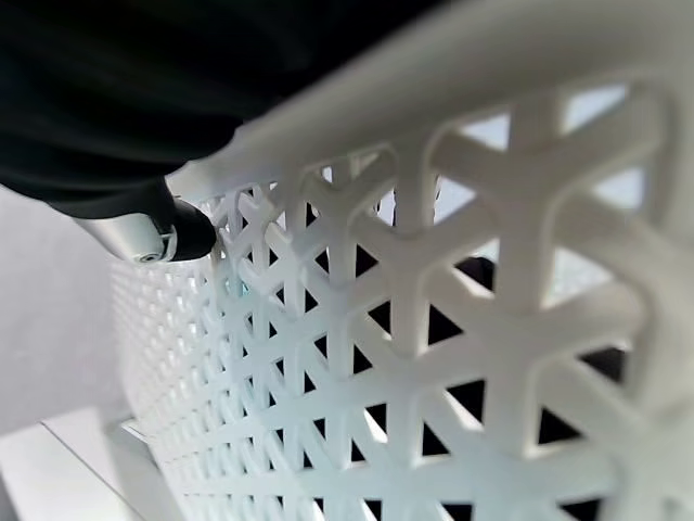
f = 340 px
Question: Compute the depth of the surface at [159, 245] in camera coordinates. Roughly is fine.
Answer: The surface at [159, 245] sits 11 cm from the camera.

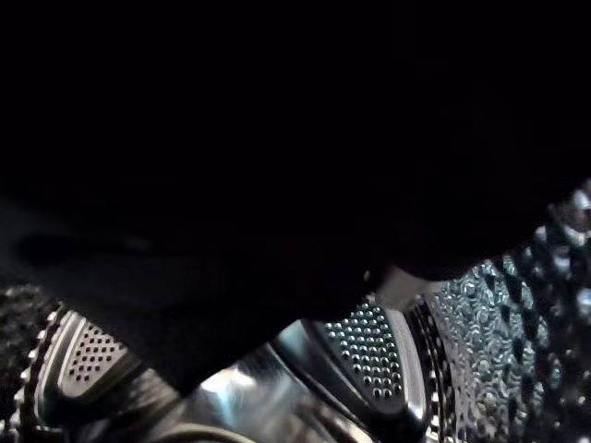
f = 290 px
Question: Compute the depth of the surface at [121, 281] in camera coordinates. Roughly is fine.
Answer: The surface at [121, 281] sits 10 cm from the camera.

